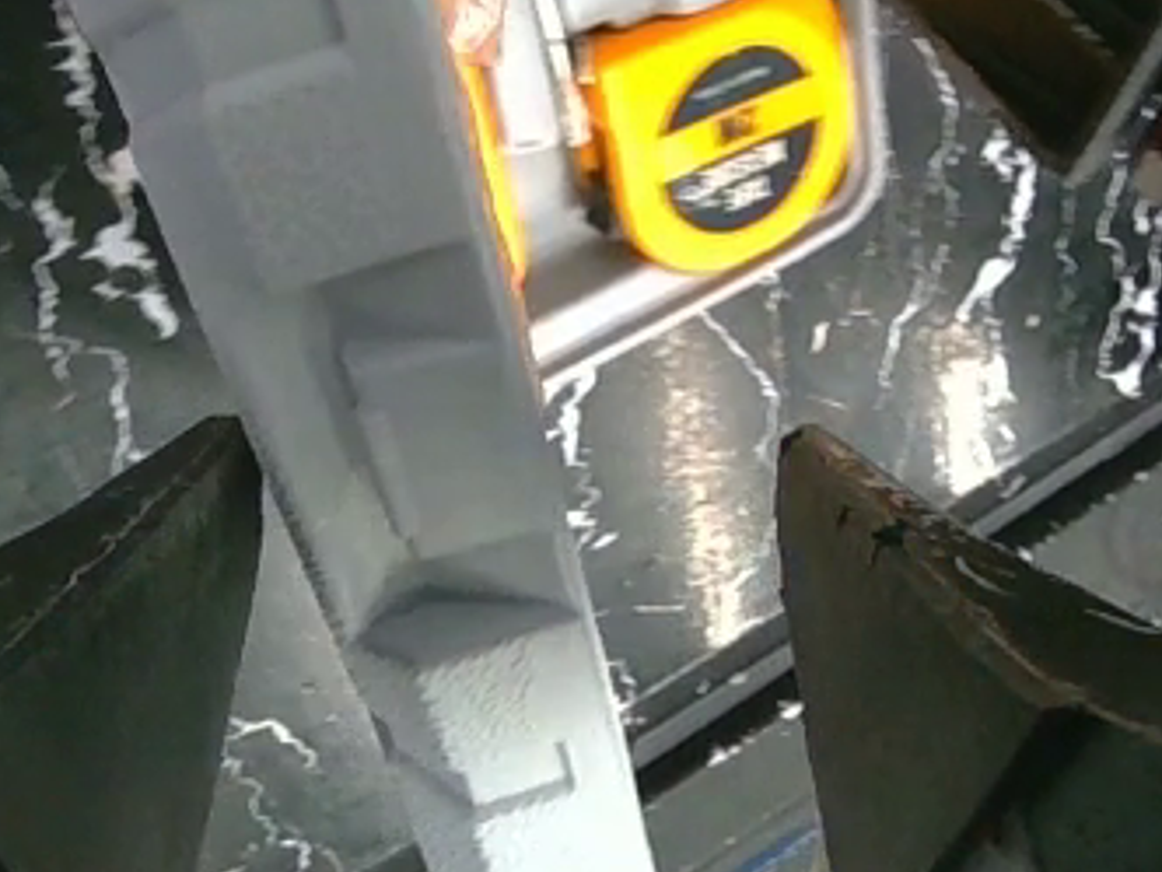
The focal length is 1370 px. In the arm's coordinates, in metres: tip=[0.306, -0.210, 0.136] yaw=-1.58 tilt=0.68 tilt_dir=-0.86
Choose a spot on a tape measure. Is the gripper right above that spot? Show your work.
Tape measure: pixel (722, 120)
Going straight down, the gripper lands at: (512, 452)
Gap right in the image ≈ 0.103 m
Gap up in the image ≈ -0.007 m (measured in the arm's xy plane; from this camera angle, the point appears above the landing spot)
Image right, in the arm's axes = (cos(yaw), sin(yaw)) = (cos(-1.58), sin(-1.58)) = (-0.009, -1.000)
Image up, in the arm's axes = (-sin(yaw), cos(yaw)) = (1.000, -0.009)
Move = gap right × image right + gap up × image up = 0.103 × (-0.009, -1.000) + (-0.007) × (1.000, -0.009) = (-0.008, -0.103) m
Target = tip + move = (0.306, -0.210) + (-0.008, -0.103) = (0.298, -0.313) m
Length of the move = √((-0.008)² + (-0.103)²) = 0.103 m
Lined up (within 0.02 m)? 0.103 ≥ 0.02, so no
